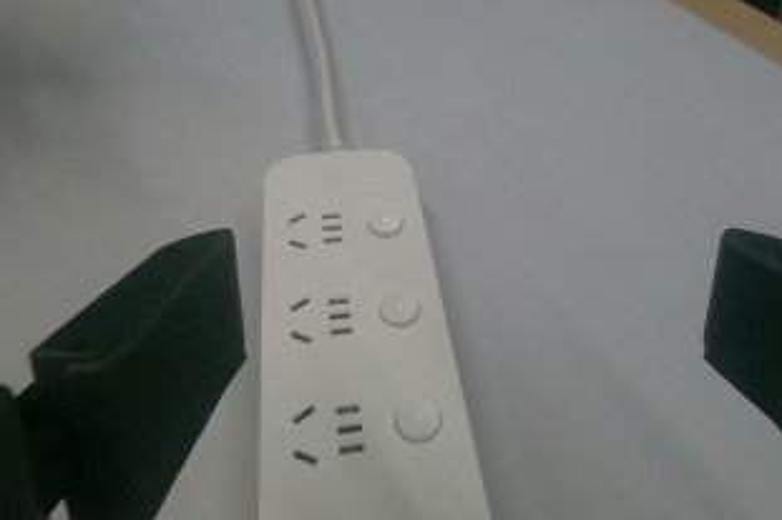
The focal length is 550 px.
In reality, the round button at (x=418, y=418) is 15 millimetres wide.
